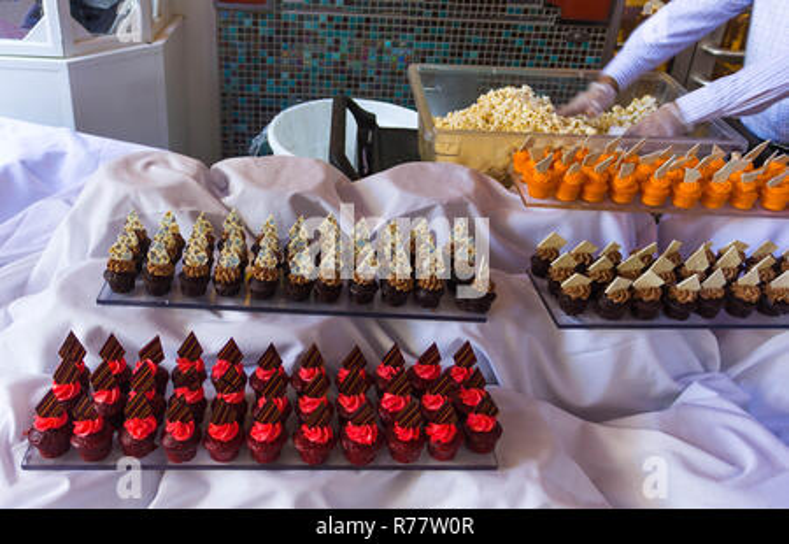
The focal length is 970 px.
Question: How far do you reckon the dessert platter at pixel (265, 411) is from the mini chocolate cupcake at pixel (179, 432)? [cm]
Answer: I'd say 9.6 cm.

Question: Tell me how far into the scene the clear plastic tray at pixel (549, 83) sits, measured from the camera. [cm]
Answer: That's 162.4 cm.

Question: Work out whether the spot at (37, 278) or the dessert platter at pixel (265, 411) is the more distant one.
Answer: the spot at (37, 278)

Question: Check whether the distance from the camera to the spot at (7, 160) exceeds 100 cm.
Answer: Yes.

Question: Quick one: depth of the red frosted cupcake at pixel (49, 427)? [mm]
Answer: Somewhere near 1052 mm.

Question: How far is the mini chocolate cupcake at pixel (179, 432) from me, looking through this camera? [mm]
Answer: Approximately 1055 mm.

